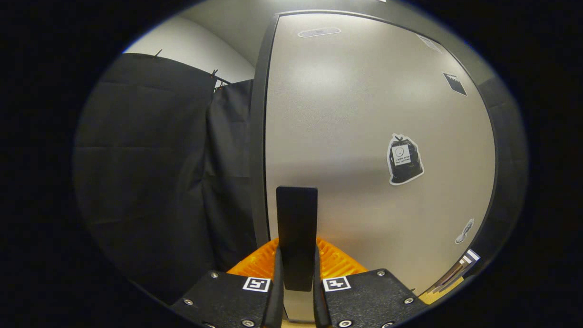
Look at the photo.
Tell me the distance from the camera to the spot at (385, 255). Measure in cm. 12.1 cm
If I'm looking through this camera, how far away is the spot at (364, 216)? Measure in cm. 12.9 cm
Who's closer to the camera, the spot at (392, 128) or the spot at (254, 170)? The spot at (392, 128)
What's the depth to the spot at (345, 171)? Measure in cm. 13.5 cm
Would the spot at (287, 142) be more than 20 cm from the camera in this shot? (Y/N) N
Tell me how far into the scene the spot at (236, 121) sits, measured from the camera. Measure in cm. 107.9 cm
